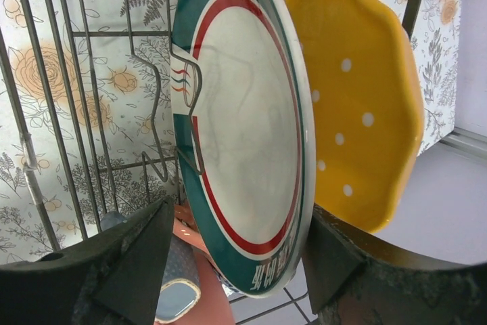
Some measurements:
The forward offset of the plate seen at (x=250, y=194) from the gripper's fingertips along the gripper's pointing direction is 2.4 cm.
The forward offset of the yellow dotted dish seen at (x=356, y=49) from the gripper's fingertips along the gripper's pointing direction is 7.0 cm.
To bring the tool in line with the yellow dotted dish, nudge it right.
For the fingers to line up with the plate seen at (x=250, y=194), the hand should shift 1.1 cm to the right.
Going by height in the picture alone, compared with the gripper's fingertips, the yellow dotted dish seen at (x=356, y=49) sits higher.
